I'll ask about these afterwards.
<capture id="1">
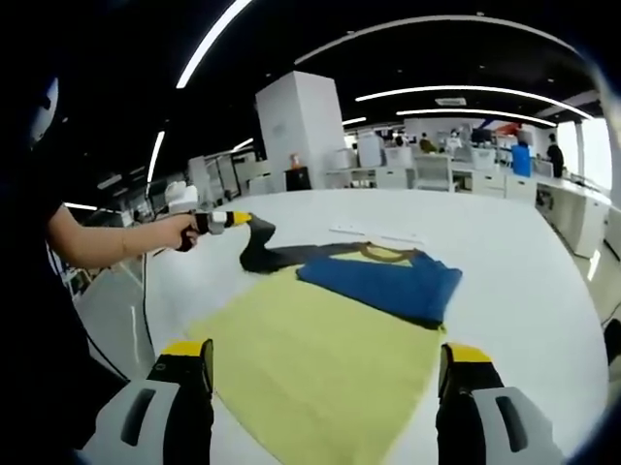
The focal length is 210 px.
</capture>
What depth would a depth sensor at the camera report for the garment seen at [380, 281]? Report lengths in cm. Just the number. 35
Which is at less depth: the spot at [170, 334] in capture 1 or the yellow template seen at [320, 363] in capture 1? yellow template seen at [320, 363] in capture 1
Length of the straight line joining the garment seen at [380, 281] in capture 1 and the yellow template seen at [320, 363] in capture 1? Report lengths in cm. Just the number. 18
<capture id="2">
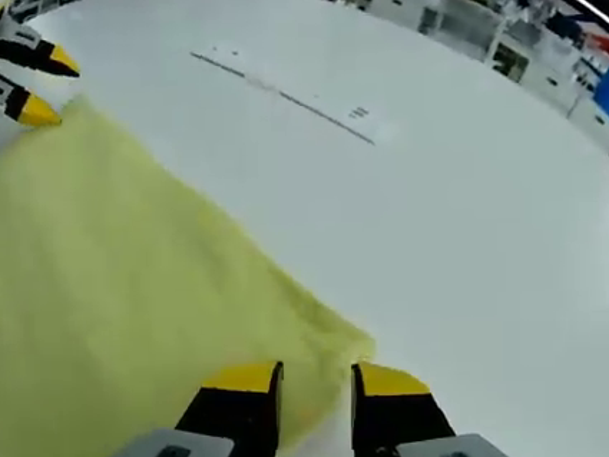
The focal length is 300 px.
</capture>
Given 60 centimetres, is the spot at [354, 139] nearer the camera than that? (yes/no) Yes.
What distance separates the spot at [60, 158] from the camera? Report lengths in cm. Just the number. 18
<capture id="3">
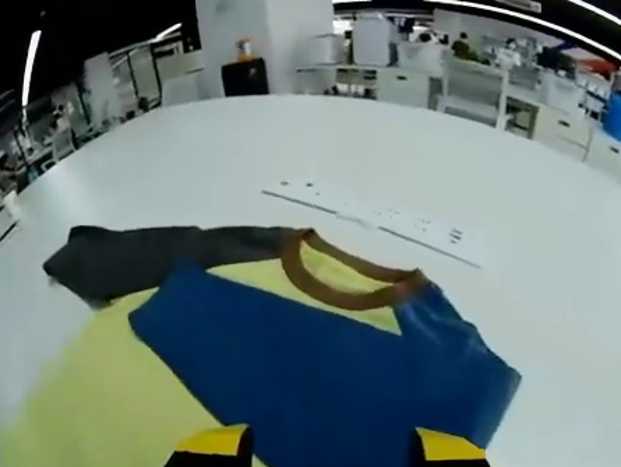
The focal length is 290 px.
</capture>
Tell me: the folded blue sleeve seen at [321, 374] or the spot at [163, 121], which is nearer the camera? folded blue sleeve seen at [321, 374]
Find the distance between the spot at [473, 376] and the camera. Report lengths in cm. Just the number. 16
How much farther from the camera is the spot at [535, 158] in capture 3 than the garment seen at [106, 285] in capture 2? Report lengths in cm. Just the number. 37
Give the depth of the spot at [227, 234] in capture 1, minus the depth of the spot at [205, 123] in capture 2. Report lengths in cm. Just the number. 58
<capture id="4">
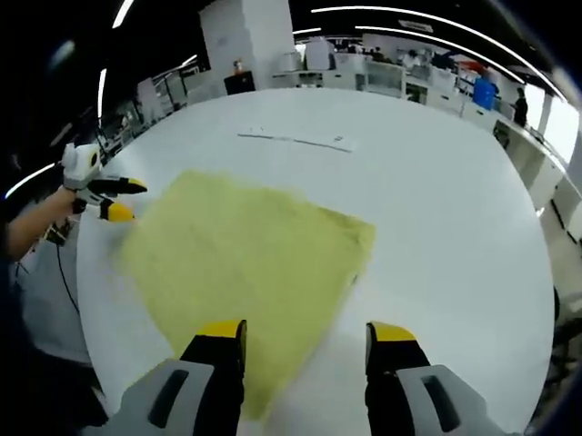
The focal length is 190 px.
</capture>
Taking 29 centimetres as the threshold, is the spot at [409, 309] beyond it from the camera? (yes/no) No.
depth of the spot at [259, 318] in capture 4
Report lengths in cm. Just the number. 15
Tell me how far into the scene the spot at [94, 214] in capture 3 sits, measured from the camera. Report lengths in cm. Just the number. 44
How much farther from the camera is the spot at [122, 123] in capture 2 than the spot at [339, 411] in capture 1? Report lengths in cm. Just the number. 6
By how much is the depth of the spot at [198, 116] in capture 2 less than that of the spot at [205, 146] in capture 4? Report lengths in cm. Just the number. 16
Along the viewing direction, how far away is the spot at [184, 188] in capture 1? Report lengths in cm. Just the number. 32
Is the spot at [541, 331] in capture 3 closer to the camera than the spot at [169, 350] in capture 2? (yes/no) No.
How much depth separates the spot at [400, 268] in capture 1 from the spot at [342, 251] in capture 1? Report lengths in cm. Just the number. 11
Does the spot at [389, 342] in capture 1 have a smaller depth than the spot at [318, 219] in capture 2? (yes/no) No.
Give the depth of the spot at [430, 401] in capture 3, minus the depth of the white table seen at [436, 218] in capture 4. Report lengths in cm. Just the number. -4
